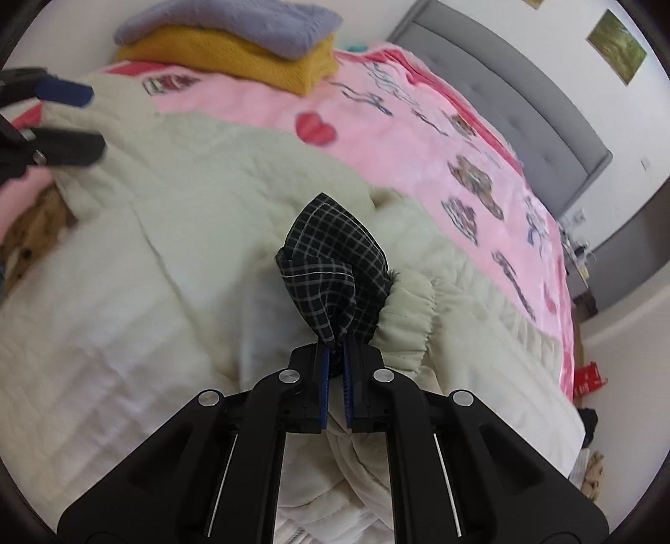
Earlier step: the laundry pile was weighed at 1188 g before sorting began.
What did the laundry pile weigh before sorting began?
The laundry pile weighed 1188 g.
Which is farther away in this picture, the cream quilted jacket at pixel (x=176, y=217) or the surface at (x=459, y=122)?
The surface at (x=459, y=122).
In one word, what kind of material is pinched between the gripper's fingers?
Fabric
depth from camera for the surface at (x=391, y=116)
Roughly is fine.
0.56 m.
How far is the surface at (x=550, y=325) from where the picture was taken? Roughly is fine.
0.42 m.
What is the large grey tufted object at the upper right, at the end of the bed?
A padded headboard
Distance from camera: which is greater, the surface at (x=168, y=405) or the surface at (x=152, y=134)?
The surface at (x=152, y=134).
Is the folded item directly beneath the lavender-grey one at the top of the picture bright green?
No, it is mustard yellow
